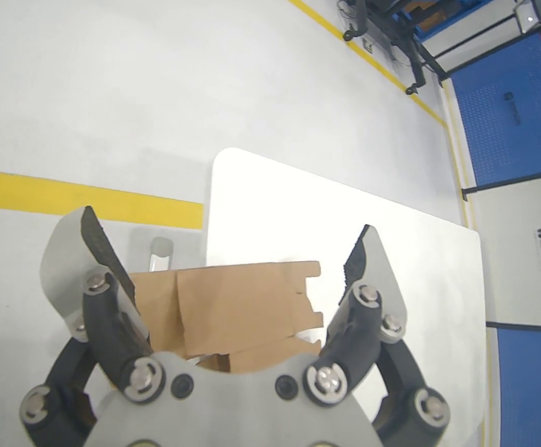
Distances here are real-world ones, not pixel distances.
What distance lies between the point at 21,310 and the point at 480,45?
456.3 centimetres

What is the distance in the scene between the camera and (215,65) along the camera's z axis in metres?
1.034

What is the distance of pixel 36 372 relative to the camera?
526 mm

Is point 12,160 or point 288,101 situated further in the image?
point 288,101

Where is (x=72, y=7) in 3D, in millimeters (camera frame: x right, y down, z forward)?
(-676, -749, 679)

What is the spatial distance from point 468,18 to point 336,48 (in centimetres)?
195.5

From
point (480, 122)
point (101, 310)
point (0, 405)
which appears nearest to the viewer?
point (101, 310)

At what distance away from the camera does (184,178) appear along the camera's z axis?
882 mm

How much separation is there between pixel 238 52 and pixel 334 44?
0.960 metres

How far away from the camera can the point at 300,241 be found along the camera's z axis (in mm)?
304

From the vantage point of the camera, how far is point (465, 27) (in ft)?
8.467

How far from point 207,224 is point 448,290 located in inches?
26.15

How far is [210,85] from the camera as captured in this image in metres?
1.006

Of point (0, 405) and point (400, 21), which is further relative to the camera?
point (400, 21)

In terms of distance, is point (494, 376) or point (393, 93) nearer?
point (393, 93)

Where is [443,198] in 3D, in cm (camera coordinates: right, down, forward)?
(174.0, -24.9, 263.0)

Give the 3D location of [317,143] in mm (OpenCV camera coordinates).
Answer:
(269, -459, 1424)

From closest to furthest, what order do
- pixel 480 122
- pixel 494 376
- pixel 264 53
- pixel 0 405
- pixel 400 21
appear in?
pixel 0 405 → pixel 264 53 → pixel 400 21 → pixel 494 376 → pixel 480 122

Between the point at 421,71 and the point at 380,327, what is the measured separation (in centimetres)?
303.3

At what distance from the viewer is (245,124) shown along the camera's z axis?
43.40 inches

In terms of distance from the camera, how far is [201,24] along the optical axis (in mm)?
1015

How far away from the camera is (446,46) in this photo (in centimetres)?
281.9

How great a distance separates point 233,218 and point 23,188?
72.5 cm
